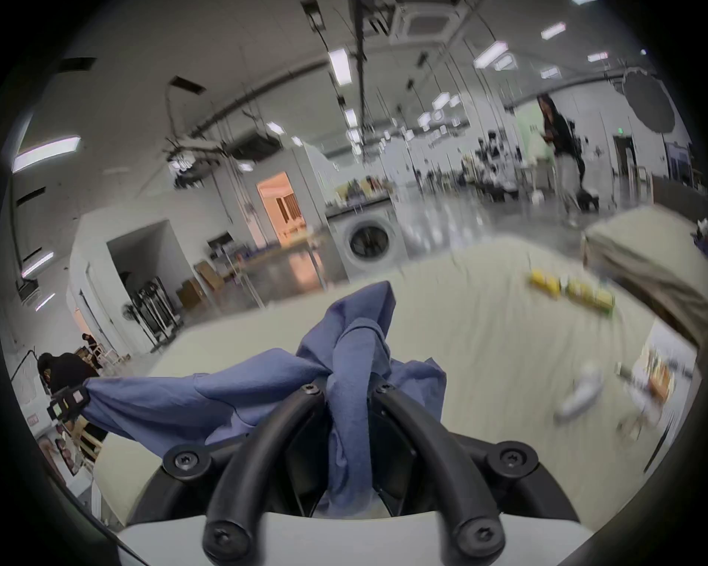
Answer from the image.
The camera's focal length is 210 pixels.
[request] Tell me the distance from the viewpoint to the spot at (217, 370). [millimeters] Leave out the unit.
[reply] 624
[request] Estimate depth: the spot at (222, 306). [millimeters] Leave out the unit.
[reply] 3496
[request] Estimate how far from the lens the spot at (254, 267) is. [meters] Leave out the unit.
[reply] 1.784
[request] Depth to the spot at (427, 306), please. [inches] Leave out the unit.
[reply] 23.1
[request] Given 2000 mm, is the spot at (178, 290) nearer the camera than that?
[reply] no
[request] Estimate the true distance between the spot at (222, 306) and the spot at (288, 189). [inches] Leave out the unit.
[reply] 170.3
